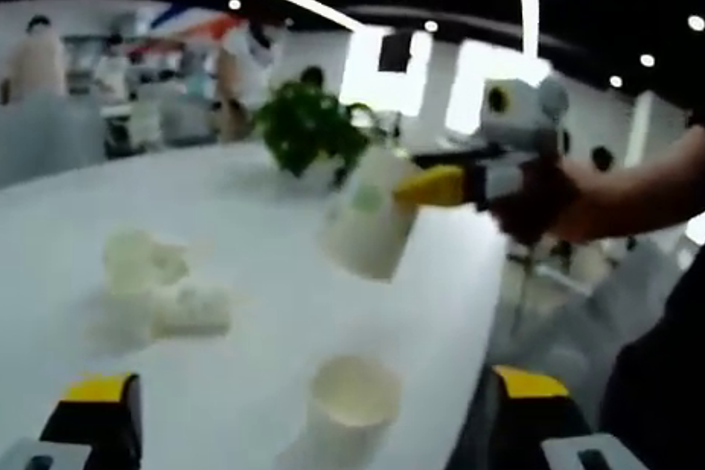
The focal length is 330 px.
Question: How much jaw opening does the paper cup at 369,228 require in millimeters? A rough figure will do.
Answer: 57 mm

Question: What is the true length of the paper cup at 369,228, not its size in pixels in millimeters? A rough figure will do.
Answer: 85 mm

